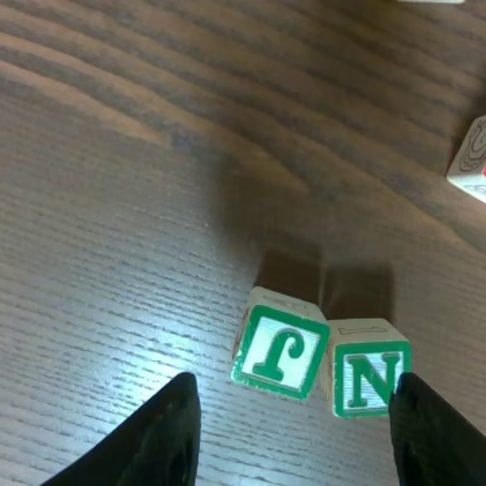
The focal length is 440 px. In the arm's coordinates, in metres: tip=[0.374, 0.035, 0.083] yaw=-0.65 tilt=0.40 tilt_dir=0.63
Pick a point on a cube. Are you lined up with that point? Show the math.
Cube: at (281, 342)
Going straight down, the gripper lands at: (267, 325)
Offset right in the picture ≈ 0.005 m
Offset up in the picture ≈ -0.006 m
Picture right, in the arm's axes = (cos(yaw), sin(yaw)) = (cos(-0.65), sin(-0.65)) = (0.796, -0.605)
Picture up, in the arm's axes = (-sin(yaw), cos(yaw)) = (0.605, 0.796)
Move = offset right · picture right + offset up · picture up = 0.005 · (0.796, -0.605) + (-0.006) · (0.605, 0.796) = (0.000, -0.008) m
New position = tip + move = (0.374, 0.035) + (0.000, -0.008) = (0.374, 0.027) m
Distance to move = √(0.000² + (-0.008)²) = 0.008 m
Lined up (within 0.02 m)? 0.008 < 0.02, so yes
